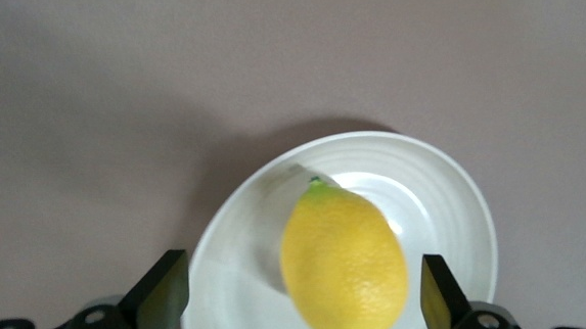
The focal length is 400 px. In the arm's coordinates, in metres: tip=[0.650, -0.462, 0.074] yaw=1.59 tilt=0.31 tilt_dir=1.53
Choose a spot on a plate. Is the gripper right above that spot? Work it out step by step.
Plate: at (241, 318)
Going straight down, the gripper lands at: (292, 247)
Gap right in the image ≈ -0.023 m
Gap up in the image ≈ -0.056 m
Image right, in the arm's axes = (cos(yaw), sin(yaw)) = (cos(1.59), sin(1.59)) = (-0.019, 1.000)
Image up, in the arm's axes = (-sin(yaw), cos(yaw)) = (-1.000, -0.019)
Move = gap right * image right + gap up * image up = -0.023 * (-0.019, 1.000) + (-0.056) * (-1.000, -0.019) = (0.056, -0.022) m
Goal = tip + move = (0.650, -0.462) + (0.056, -0.022) = (0.706, -0.484) m
Length of the move = sqrt(0.056^2 + (-0.022)^2) = 0.060 m
Lined up (within 0.02 m)? 0.060 >= 0.02, so no
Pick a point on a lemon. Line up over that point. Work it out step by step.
Lemon: at (342, 259)
Going straight down, the gripper lands at: (292, 247)
Gap right in the image ≈ 0.018 m
Gap up in the image ≈ 0.000 m
Image right, in the arm's axes = (cos(yaw), sin(yaw)) = (cos(1.59), sin(1.59)) = (-0.019, 1.000)
Image up, in the arm's axes = (-sin(yaw), cos(yaw)) = (-1.000, -0.019)
Move = gap right * image right + gap up * image up = 0.018 * (-0.019, 1.000) + 0.000 * (-1.000, -0.019) = (0.000, 0.018) m
Goal = tip + move = (0.650, -0.462) + (0.000, 0.018) = (0.650, -0.444) m
Length of the move = sqrt(0.000^2 + 0.018^2) = 0.018 m
Lined up before moving (within 0.02 m)? 0.018 < 0.02, so yes
